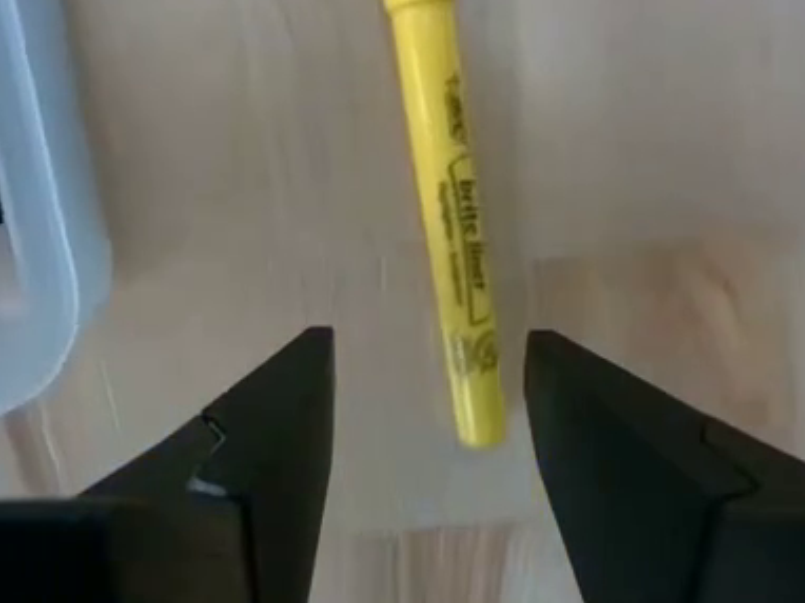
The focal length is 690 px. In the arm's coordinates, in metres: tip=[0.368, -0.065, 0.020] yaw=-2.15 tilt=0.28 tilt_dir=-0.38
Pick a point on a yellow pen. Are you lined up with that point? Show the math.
Yellow pen: pixel (441, 188)
Going straight down, the gripper lands at: (430, 347)
Error right in the picture ≈ 0.001 m
Error up in the picture ≈ 0.027 m
Picture right, in the arm's axes = (cos(yaw), sin(yaw)) = (cos(-2.15), sin(-2.15)) = (-0.547, -0.837)
Picture up, in the arm's axes = (-sin(yaw), cos(yaw)) = (0.837, -0.547)
Move = error right × picture right + error up × picture up = 0.001 × (-0.547, -0.837) + 0.027 × (0.837, -0.547) = (0.022, -0.016) m
New position = tip + move = (0.368, -0.065) + (0.022, -0.016) = (0.390, -0.081) m
Length of the move = √(0.022² + (-0.016)²) = 0.027 m
Lined up (within 0.02 m)? 0.027 ≥ 0.02, so no
